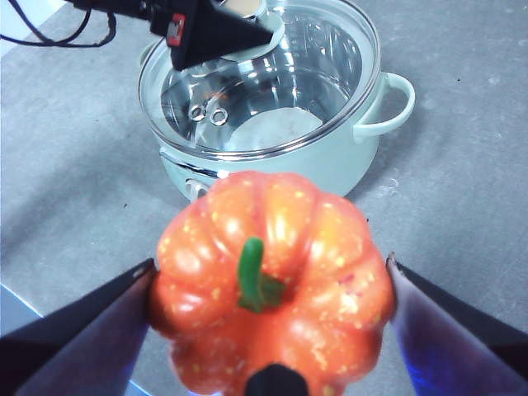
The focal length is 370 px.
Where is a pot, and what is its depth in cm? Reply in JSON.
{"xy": [330, 157], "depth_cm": 33.5}
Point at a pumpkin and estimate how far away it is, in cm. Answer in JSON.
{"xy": [272, 280], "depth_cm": 9.8}
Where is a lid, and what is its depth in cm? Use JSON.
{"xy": [273, 40], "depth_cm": 35.0}
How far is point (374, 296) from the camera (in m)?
0.098
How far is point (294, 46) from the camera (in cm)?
45.0
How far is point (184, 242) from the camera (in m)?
0.101
